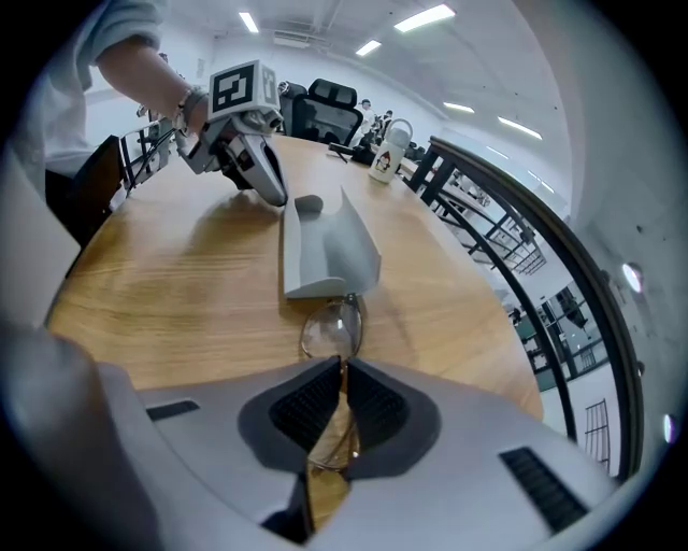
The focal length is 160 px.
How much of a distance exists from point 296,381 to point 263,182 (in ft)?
0.732

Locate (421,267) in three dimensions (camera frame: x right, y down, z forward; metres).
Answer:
(0.131, -0.012, 0.263)

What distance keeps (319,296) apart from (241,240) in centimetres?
12.0

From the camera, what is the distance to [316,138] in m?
0.979

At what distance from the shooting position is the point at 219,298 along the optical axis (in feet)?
0.415

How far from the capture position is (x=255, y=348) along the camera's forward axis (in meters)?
0.115

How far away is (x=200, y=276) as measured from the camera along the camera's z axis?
0.427 ft

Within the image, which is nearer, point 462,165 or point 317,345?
point 317,345

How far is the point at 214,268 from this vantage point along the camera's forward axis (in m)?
0.141

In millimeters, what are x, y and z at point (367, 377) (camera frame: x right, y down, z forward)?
(12, 58, 81)

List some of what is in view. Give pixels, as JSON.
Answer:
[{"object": "glasses", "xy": [332, 328]}]

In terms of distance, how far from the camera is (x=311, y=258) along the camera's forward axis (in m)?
0.193

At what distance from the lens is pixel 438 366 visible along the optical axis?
0.157 metres

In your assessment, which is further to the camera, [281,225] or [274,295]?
[281,225]

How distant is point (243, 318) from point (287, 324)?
0.040 meters

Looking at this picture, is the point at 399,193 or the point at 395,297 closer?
the point at 395,297

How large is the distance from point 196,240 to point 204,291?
0.252 ft

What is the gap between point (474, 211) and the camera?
3.686ft
